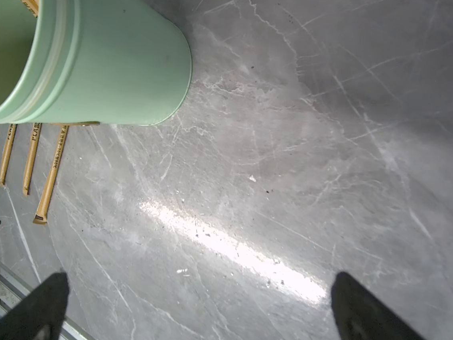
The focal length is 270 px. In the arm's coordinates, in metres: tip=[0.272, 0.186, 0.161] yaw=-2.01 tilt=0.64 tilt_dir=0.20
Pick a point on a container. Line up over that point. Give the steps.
Container: at (93, 62)
Going straight down, the gripper lands at: (261, 205)
Gap right in the picture ≈ -0.068 m
Gap up in the picture ≈ 0.088 m
Picture right, in the arm's axes = (cos(yaw), sin(yaw)) = (cos(-2.01), sin(-2.01)) = (-0.425, -0.905)
Picture up, in the arm's axes = (-sin(yaw), cos(yaw)) = (0.905, -0.425)
Move = gap right × picture right + gap up × picture up = -0.068 × (-0.425, -0.905) + 0.088 × (0.905, -0.425) = (0.109, 0.024) m
Target = tip + move = (0.272, 0.186) + (0.109, 0.024) = (0.381, 0.210) m
Distance to move = √(0.109² + 0.024²) = 0.112 m
Lined up before moving (within 0.02 m)? 0.112 ≥ 0.02, so no
